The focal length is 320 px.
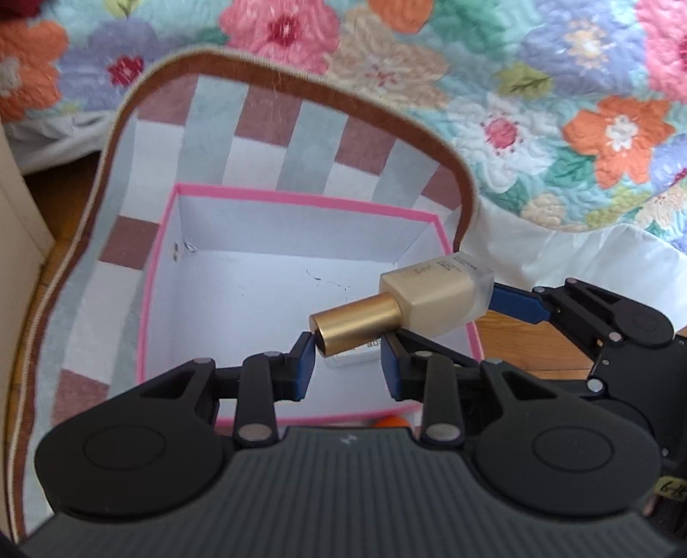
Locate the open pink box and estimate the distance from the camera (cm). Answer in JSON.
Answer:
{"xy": [301, 200], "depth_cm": 31.0}

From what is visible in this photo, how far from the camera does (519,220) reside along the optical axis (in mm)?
394

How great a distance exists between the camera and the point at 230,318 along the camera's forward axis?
0.329 metres

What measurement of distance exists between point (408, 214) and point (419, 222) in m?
0.021

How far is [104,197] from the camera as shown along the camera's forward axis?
0.330 meters

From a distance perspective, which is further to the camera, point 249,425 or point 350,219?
point 350,219

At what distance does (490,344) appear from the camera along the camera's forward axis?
17.23 inches

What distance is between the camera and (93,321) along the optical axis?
266mm

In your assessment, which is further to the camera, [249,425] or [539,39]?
[539,39]

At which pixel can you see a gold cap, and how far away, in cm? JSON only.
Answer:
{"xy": [357, 318], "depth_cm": 15.5}

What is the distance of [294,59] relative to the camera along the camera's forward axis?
0.340m

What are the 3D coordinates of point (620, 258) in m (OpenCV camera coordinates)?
(0.588, -0.018, 0.505)

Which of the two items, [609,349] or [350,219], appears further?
[350,219]

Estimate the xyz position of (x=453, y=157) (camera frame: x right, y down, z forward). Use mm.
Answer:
(131, -135, 366)

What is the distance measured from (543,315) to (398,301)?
0.087 meters

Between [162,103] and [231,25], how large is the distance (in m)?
0.122

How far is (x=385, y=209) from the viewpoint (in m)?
0.339

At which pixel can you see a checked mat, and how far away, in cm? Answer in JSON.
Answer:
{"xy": [266, 125], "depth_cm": 36.3}

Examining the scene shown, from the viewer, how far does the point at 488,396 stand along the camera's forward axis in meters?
0.080

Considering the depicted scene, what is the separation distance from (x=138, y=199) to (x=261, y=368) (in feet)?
1.218

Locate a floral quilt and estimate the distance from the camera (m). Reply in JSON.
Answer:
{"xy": [537, 86], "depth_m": 0.253}
